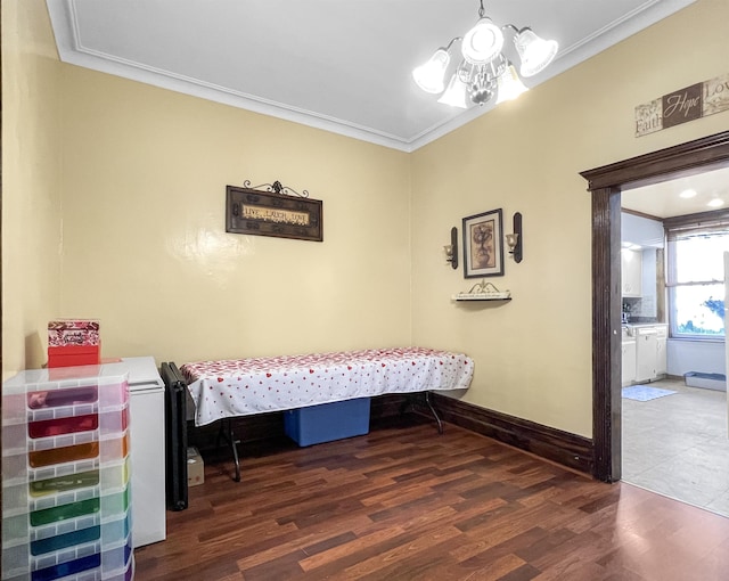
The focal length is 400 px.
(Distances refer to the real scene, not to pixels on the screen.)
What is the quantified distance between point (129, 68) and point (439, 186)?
280 cm

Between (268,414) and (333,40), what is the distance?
115 inches

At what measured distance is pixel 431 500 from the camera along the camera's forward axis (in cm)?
238

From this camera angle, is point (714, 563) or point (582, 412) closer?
point (714, 563)

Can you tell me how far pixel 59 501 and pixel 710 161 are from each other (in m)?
3.46

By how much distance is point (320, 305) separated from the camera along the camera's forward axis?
384cm

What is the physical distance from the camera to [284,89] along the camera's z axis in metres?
3.32

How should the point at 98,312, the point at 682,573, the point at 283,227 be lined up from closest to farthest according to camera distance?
the point at 682,573, the point at 98,312, the point at 283,227

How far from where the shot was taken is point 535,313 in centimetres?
314

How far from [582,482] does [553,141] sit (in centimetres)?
238

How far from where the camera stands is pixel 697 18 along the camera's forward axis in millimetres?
2246

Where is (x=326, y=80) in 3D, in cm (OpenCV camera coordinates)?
(-30, -167, 320)

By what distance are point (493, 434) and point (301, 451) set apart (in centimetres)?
161

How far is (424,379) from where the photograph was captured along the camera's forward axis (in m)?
3.43

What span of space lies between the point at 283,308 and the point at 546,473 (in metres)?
2.42

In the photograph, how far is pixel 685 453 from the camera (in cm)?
311

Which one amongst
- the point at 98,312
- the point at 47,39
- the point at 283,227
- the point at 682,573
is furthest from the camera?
the point at 283,227

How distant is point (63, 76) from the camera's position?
2.81 metres

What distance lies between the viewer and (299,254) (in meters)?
3.73

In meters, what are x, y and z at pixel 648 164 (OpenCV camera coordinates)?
(1.72, -0.76, 2.43)

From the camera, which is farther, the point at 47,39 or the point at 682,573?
the point at 47,39

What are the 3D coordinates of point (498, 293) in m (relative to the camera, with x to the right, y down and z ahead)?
(1.14, 0.02, 3.41)

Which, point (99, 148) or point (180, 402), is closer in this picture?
point (180, 402)
